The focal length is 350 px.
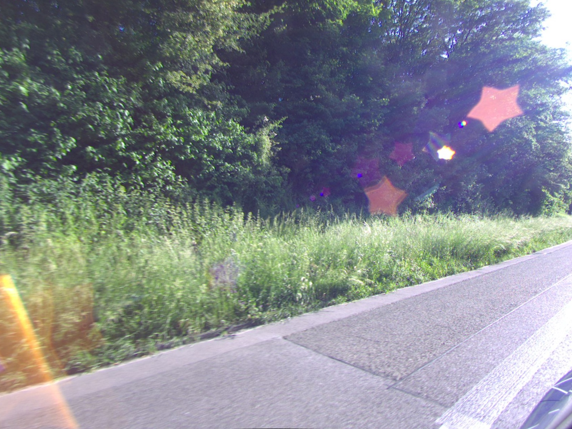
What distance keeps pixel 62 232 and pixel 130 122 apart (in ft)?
12.4

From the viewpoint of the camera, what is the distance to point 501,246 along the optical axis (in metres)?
12.7

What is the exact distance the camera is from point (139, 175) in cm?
776

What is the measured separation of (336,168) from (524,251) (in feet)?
27.7

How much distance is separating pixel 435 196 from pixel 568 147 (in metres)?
22.3

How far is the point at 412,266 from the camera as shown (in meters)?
8.56

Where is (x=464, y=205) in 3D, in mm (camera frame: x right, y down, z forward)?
(10608, -501, 21329)

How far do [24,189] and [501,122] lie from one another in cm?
2543

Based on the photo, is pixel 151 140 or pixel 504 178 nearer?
pixel 151 140

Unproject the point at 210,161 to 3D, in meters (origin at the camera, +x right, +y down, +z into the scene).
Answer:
(-2.00, -1.35, 9.33)

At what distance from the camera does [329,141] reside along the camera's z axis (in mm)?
13486

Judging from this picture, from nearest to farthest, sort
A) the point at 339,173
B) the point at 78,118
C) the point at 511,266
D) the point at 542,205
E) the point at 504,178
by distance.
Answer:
1. the point at 78,118
2. the point at 511,266
3. the point at 339,173
4. the point at 504,178
5. the point at 542,205

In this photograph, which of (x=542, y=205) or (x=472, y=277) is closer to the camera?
(x=472, y=277)

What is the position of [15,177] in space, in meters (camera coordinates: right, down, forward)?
(-4.86, -0.63, 6.26)

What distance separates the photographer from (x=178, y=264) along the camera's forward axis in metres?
5.89

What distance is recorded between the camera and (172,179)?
8557 millimetres

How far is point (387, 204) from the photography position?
15.5 m

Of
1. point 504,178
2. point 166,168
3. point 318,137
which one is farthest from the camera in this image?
point 504,178

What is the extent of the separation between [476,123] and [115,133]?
22.6 metres

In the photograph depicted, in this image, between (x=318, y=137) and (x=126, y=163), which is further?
(x=318, y=137)

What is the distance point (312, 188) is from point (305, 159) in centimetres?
130

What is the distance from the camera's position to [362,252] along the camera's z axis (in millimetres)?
7706

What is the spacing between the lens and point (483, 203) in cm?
2262
